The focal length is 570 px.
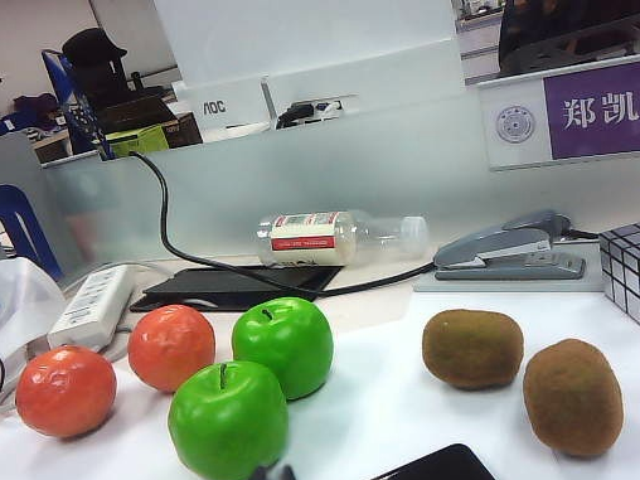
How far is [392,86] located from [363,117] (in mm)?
135

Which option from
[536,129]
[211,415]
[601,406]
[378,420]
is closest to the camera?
[601,406]

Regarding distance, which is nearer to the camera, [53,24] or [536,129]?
[536,129]

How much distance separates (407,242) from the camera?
62.1 centimetres

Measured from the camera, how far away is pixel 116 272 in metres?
0.767

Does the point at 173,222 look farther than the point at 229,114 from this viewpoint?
No

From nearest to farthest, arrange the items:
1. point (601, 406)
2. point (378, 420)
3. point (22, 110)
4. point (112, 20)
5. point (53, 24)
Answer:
point (601, 406)
point (378, 420)
point (22, 110)
point (53, 24)
point (112, 20)

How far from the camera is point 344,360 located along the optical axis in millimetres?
490

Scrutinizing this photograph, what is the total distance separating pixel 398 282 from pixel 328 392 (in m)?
0.179

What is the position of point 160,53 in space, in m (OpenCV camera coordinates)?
(-1.424, -1.667, 5.190)

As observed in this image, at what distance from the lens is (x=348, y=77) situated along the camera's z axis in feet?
2.529

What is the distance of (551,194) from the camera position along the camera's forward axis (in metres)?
0.573

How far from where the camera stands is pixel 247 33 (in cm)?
86.4

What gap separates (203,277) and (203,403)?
38.3 cm

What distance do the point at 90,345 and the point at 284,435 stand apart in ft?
1.065

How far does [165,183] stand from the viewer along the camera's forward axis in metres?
0.754

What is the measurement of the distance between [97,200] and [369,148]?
0.465 metres

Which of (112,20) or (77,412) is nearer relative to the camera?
(77,412)

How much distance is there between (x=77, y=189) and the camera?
2.923 ft

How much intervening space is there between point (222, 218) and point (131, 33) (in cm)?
476.1

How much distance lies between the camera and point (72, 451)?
1.567 feet

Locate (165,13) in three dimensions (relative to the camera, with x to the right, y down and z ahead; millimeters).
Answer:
(-257, -378, 969)

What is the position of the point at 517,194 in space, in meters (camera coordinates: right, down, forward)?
(0.203, -0.047, 0.589)
